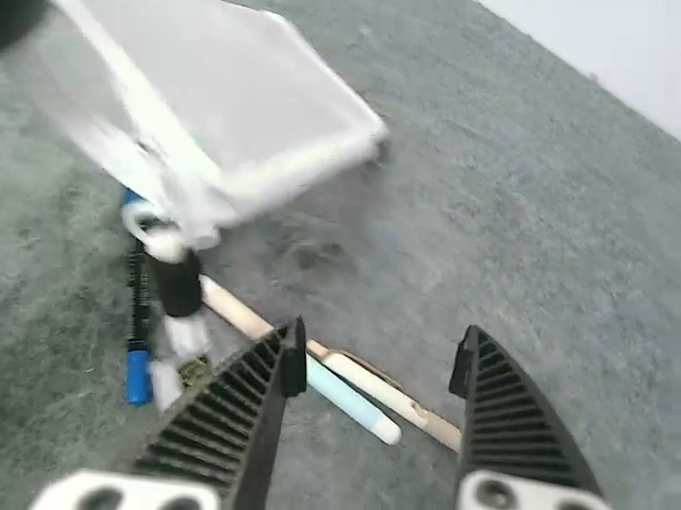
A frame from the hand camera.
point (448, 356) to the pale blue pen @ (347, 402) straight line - 2.7 inches
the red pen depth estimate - can't see any red pen
